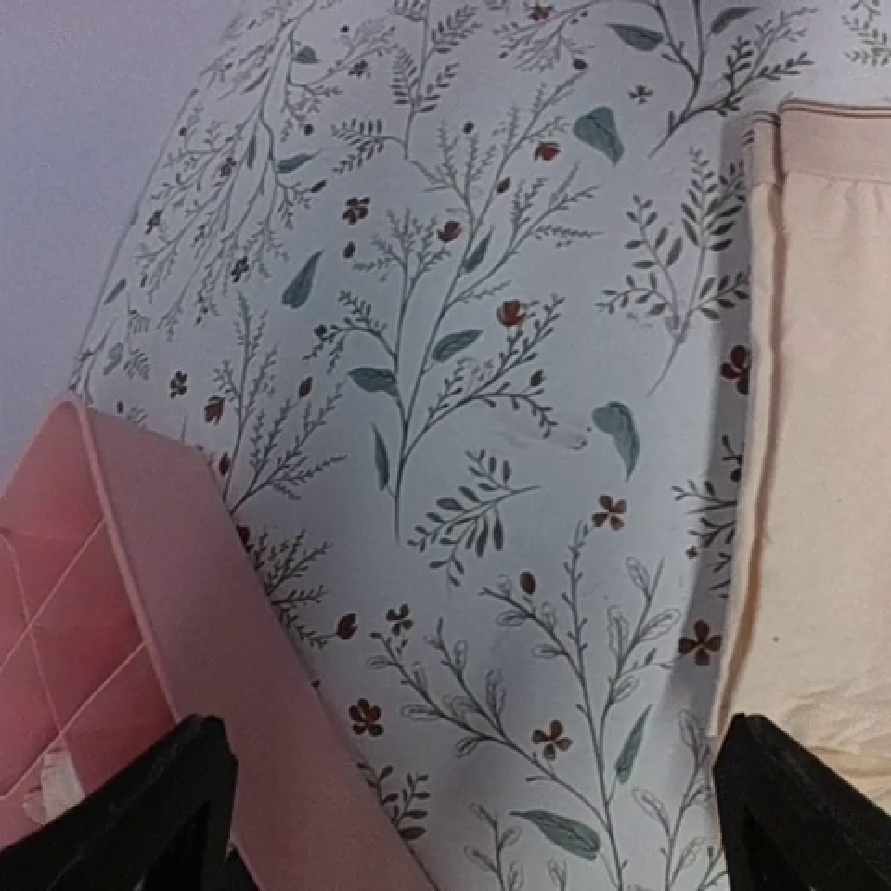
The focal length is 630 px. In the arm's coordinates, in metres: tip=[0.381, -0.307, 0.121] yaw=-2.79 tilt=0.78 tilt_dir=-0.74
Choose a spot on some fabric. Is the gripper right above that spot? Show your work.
Fabric: pixel (873, 589)
Going straight down, the gripper lands at: (626, 665)
Error right in the image ≈ 0.080 m
Error up in the image ≈ 0.021 m
Image right, in the arm's axes = (cos(yaw), sin(yaw)) = (cos(-2.79), sin(-2.79)) = (-0.939, -0.344)
Image up, in the arm's axes = (-sin(yaw), cos(yaw)) = (0.344, -0.939)
Move = error right * image right + error up * image up = 0.080 * (-0.939, -0.344) + 0.021 * (0.344, -0.939) = (-0.068, -0.047) m
New position = tip + move = (0.381, -0.307) + (-0.068, -0.047) = (0.313, -0.354) m
Length of the move = sqrt((-0.068)^2 + (-0.047)^2) = 0.083 m
Lined up (within 0.02 m)? 0.083 >= 0.02, so no
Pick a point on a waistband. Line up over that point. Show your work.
Waistband: pixel (890, 143)
Going straight down, the gripper lands at: (626, 665)
Error right in the image ≈ 0.115 m
Error up in the image ≈ 0.168 m
Image right, in the arm's axes = (cos(yaw), sin(yaw)) = (cos(-2.79), sin(-2.79)) = (-0.939, -0.344)
Image up, in the arm's axes = (-sin(yaw), cos(yaw)) = (0.344, -0.939)
Move = error right * image right + error up * image up = 0.115 * (-0.939, -0.344) + 0.168 * (0.344, -0.939) = (-0.050, -0.197) m
New position = tip + move = (0.381, -0.307) + (-0.050, -0.197) = (0.331, -0.504) m
Length of the move = sqrt((-0.050)^2 + (-0.197)^2) = 0.203 m
Lined up before the move (within 0.02 m)? 0.203 >= 0.02, so no
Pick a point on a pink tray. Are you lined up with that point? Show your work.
Pink tray: pixel (110, 613)
Going straight down, the gripper lands at: (626, 665)
Error right in the image ≈ -0.234 m
Error up in the image ≈ 0.008 m
Image right, in the arm's axes = (cos(yaw), sin(yaw)) = (cos(-2.79), sin(-2.79)) = (-0.939, -0.344)
Image up, in the arm's axes = (-sin(yaw), cos(yaw)) = (0.344, -0.939)
Move = error right * image right + error up * image up = -0.234 * (-0.939, -0.344) + 0.008 * (0.344, -0.939) = (0.222, 0.073) m
New position = tip + move = (0.381, -0.307) + (0.222, 0.073) = (0.603, -0.234) m
Length of the move = sqrt(0.222^2 + 0.073^2) = 0.234 m
Lined up (within 0.02 m)? 0.234 >= 0.02, so no
